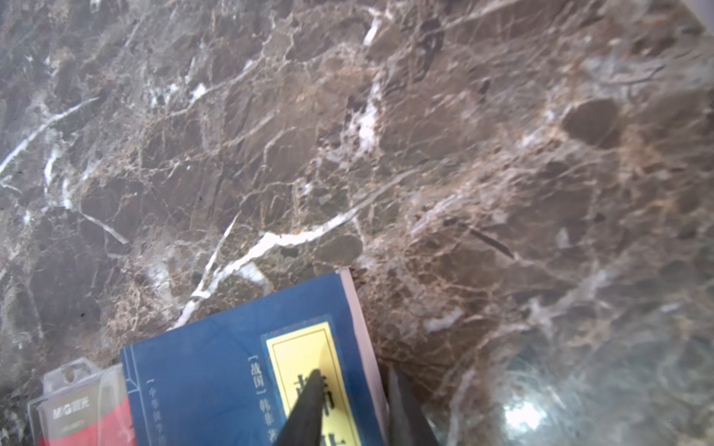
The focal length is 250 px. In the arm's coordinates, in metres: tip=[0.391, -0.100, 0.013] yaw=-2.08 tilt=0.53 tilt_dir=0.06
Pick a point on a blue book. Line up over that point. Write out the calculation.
Blue book: pixel (216, 378)
Going straight down, the gripper lands at: (351, 366)
Offset right in the picture ~ -0.063 m
Offset up in the picture ~ -0.015 m
Picture right, in the arm's axes = (cos(yaw), sin(yaw)) = (cos(-2.08), sin(-2.08)) = (-0.487, -0.873)
Picture up, in the arm's axes = (-sin(yaw), cos(yaw)) = (0.873, -0.487)
Move = offset right * picture right + offset up * picture up = -0.063 * (-0.487, -0.873) + (-0.015) * (0.873, -0.487) = (0.018, 0.062) m
New position = tip + move = (0.391, -0.100) + (0.018, 0.062) = (0.409, -0.038) m
Distance to move = sqrt(0.018**2 + 0.062**2) = 0.065 m
Already lined up (within 0.02 m)? 0.065 >= 0.02, so no
